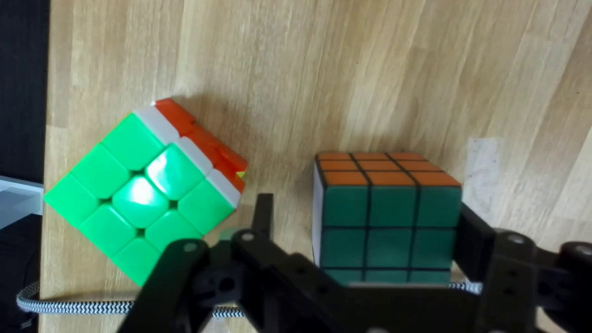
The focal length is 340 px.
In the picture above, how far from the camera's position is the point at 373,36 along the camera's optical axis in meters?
0.17

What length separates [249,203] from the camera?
7.43 inches

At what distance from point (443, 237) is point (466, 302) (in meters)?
0.05

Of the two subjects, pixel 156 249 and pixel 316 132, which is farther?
pixel 316 132

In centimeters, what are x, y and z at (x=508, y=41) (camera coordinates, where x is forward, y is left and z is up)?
(16.8, -10.5, 6.3)

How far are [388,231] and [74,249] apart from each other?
17.7cm

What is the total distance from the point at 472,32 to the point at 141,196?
167 millimetres

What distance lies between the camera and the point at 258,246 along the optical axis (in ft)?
0.37

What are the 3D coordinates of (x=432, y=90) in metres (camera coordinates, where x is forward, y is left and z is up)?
(0.174, -0.069, 0.040)

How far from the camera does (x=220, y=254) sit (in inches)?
4.57

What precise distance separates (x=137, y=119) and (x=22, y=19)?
93.9 cm

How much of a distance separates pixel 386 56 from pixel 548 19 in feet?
0.26

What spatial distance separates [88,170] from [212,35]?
0.280 feet

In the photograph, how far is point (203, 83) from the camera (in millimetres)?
171

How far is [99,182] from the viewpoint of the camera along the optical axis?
0.402 feet

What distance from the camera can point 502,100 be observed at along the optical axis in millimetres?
175

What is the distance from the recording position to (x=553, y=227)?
19.6 centimetres

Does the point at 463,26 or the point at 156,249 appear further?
the point at 463,26

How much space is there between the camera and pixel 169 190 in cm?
12.3

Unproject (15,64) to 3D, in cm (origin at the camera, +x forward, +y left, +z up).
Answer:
(81.3, 67.1, 24.7)
